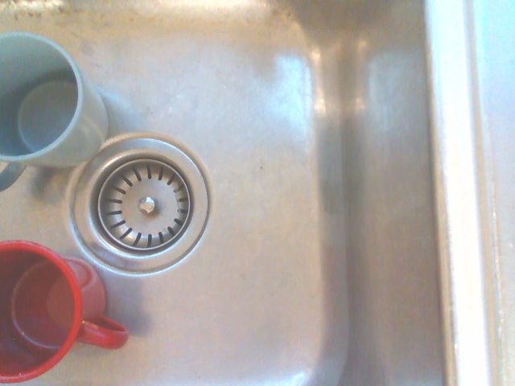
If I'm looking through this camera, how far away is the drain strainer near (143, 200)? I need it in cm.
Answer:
Estimated at 42.0 centimeters.
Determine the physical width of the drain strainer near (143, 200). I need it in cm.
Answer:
That'd be about 7.9 centimeters.
